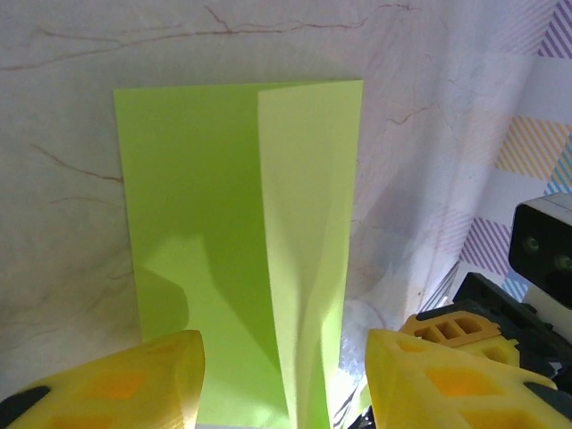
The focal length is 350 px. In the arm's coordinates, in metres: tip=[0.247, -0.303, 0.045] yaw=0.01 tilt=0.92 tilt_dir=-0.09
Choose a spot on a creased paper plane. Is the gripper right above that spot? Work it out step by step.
Creased paper plane: pixel (242, 242)
Spot straight below the gripper: (228, 313)
Offset right in the picture: about 0.007 m
Offset up in the picture: about 0.023 m
Picture right, in the arm's axes = (cos(yaw), sin(yaw)) = (cos(0.01), sin(0.01)) = (1.000, 0.010)
Picture up, in the arm's axes = (-sin(yaw), cos(yaw)) = (-0.010, 1.000)
Move = offset right * picture right + offset up * picture up = 0.007 * (1.000, 0.010) + 0.023 * (-0.010, 1.000) = (0.007, 0.023) m
Target = tip + move = (0.247, -0.303) + (0.007, 0.023) = (0.254, -0.280) m
Length of the move = sqrt(0.007^2 + 0.023^2) = 0.024 m
Lined up (within 0.02 m)? 0.024 >= 0.02, so no
